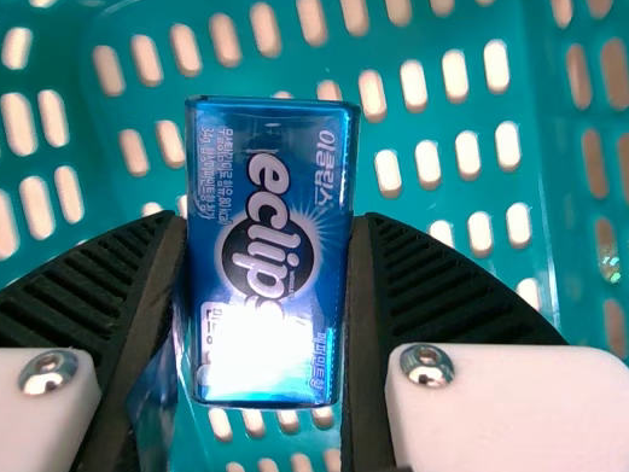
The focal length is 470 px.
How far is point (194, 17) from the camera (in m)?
0.201
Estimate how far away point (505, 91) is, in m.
0.204
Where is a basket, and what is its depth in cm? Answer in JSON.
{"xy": [506, 36], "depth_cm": 19.9}
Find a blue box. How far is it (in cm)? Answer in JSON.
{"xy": [272, 163], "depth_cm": 10.6}
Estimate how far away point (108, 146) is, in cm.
21.4
